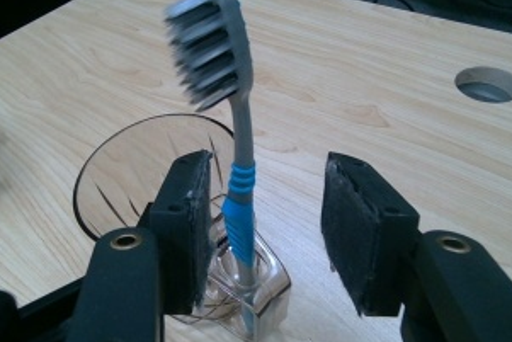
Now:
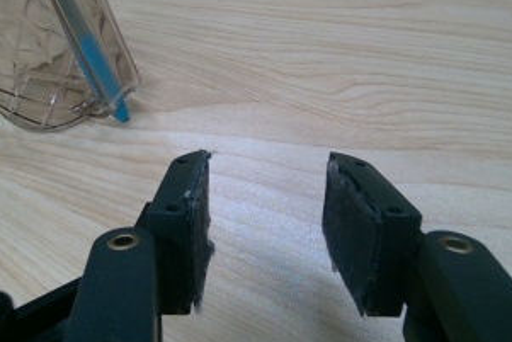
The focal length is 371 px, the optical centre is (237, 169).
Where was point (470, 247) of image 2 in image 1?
on the gripper
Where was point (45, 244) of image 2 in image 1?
out of view
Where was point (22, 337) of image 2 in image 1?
on the gripper
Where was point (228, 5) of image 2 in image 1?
hidden
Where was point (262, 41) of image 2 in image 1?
hidden
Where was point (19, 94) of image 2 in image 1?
hidden
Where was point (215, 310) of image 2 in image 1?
out of view
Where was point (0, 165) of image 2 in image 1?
out of view
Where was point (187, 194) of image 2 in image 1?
on the gripper
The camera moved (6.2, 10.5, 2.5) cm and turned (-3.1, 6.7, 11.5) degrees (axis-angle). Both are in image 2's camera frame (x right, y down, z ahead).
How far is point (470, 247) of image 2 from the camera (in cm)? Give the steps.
Match in image 1: it moves with the camera, so can't triangulate
Depth ~ 6.8 cm
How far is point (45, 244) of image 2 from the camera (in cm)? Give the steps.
Match in image 1: out of view, so can't triangulate
Depth ~ 15.4 cm
